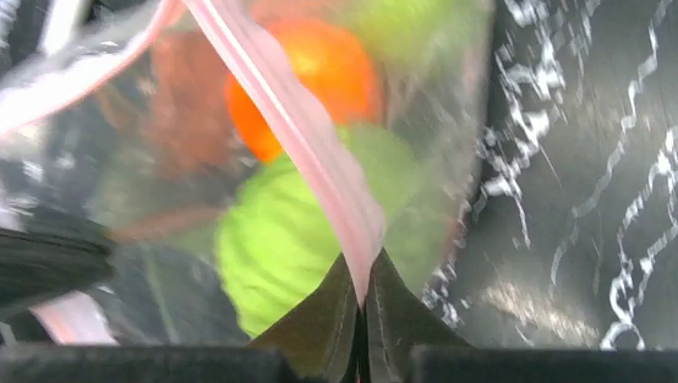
Question: Estimate the distance from the camera to the point at column 501, row 376. Report lengths in inches.
Answer: around 1.3 inches

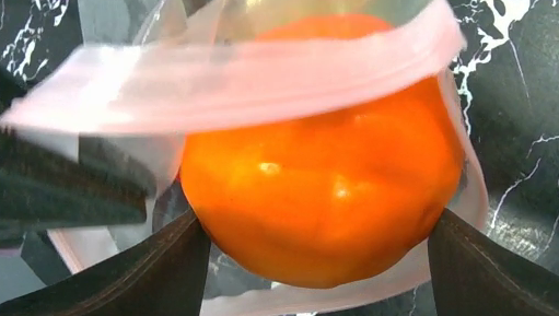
Question: Estimate the distance from the camera to the point at column 430, row 119. Report lengths in inches.
Answer: around 4.5 inches

